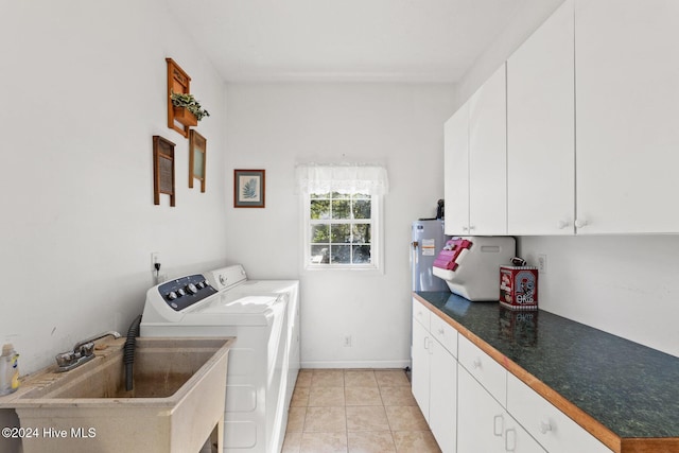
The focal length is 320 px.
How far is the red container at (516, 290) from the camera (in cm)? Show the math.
Opposite edges: (518, 266), (518, 309)
Physical size ~ 27.5 cm
Size in pixels = 309 - 266 = 43 px
Distance = focal length * physical size / size in pixels = 320 * 27.5 / 43 = 204.7 cm
